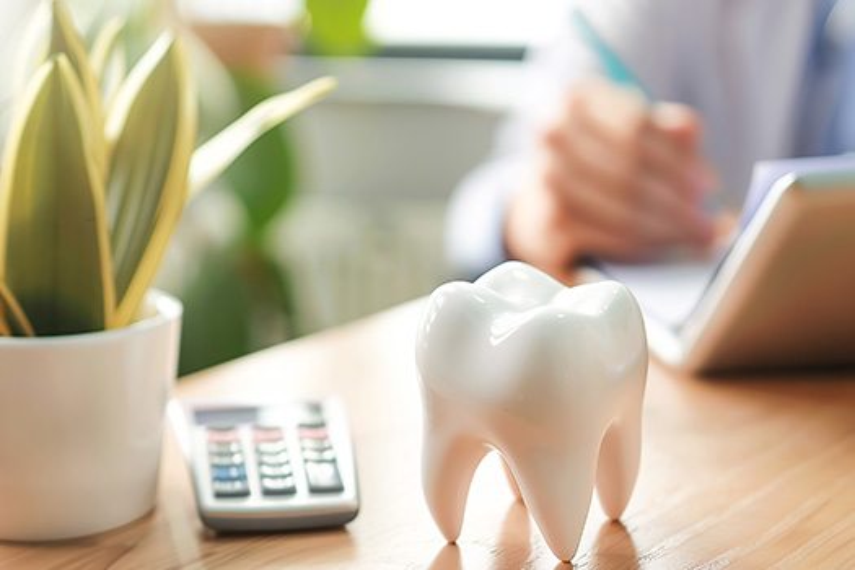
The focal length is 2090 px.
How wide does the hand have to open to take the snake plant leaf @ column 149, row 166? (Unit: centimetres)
Somewhere near 2.8 centimetres.
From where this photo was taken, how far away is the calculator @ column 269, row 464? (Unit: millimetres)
About 797 millimetres.
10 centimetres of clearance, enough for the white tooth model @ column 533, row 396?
Yes
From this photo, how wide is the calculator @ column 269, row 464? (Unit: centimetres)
6.8 centimetres or so.
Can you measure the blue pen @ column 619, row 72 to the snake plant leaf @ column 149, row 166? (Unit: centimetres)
Estimated: 58.2 centimetres.
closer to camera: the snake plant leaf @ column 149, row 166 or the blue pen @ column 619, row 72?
The snake plant leaf is closer.
